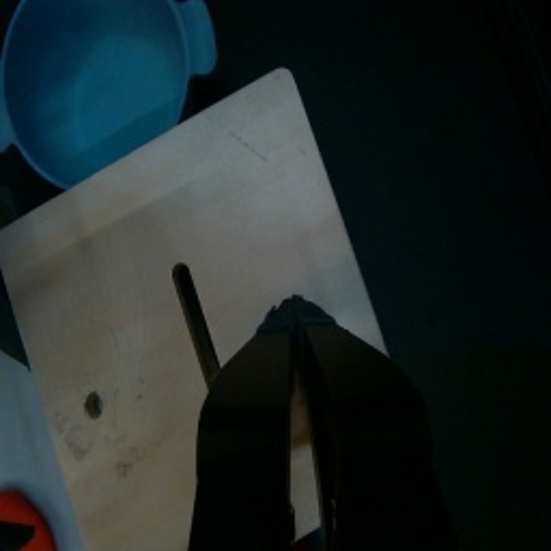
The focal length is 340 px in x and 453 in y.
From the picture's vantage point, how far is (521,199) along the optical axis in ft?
0.906

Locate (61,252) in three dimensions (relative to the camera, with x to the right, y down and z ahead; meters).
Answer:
(-0.100, -0.008, 0.157)

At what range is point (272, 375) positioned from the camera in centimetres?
8.6

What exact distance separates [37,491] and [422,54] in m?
0.412

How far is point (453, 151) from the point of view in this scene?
280 millimetres

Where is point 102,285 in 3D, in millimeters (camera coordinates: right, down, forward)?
(-80, 3, 157)

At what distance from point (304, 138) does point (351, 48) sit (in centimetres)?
16.9

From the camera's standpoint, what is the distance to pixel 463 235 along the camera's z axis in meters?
0.276

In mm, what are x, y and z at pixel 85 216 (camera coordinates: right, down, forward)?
(-89, -21, 158)

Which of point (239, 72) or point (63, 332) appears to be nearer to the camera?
point (63, 332)

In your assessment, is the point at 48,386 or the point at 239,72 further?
the point at 239,72

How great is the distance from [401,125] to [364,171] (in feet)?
0.142

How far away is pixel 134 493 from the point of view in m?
0.153

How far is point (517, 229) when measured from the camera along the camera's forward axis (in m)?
0.275

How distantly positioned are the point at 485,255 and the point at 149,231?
26.0 cm

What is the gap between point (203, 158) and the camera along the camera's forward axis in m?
0.160

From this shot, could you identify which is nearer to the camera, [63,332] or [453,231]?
[63,332]

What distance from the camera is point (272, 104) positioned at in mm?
160

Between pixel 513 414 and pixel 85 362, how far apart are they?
30.2 centimetres

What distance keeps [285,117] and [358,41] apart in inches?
6.77

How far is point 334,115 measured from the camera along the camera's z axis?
0.284 meters
